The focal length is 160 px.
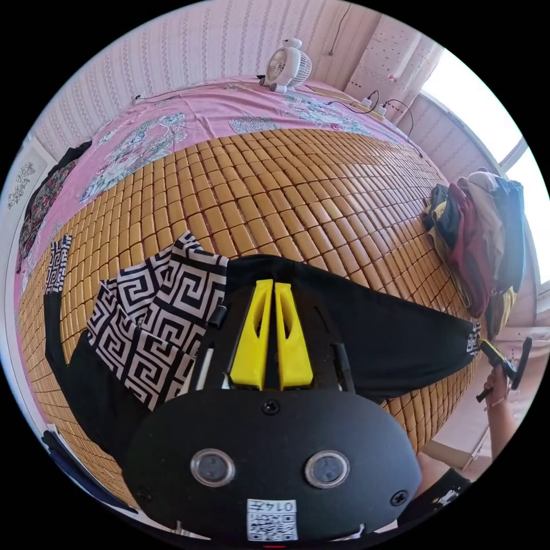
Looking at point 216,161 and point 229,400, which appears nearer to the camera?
point 229,400

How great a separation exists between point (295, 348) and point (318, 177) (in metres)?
0.317

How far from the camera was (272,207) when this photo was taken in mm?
241

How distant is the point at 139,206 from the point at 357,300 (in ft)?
1.312

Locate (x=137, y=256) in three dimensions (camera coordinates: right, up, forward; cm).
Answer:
(-21.5, 3.7, 19.1)

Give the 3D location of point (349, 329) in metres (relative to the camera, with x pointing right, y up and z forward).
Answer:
(0.098, -0.066, 0.199)

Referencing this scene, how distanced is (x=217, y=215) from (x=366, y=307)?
0.854ft

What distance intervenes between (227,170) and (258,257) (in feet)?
0.640

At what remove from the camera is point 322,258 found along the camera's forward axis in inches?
9.00

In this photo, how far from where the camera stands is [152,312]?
0.542ft

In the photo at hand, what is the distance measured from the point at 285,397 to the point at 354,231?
27.1 centimetres

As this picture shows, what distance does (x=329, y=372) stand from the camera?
0.062 meters

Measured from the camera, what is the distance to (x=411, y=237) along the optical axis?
0.277 m

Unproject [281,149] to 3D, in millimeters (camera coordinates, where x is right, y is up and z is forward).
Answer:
(9, 287, 287)

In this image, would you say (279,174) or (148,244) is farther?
(279,174)

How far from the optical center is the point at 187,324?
0.564 feet

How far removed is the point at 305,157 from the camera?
0.946 ft

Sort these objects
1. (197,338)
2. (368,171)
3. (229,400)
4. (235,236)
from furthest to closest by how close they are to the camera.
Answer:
(368,171)
(235,236)
(197,338)
(229,400)

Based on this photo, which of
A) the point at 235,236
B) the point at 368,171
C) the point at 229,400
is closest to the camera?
the point at 229,400

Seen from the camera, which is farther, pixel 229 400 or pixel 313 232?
pixel 313 232

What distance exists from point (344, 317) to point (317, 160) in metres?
0.325

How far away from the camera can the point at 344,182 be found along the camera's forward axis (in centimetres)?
28.3

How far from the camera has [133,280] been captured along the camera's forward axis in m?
0.171
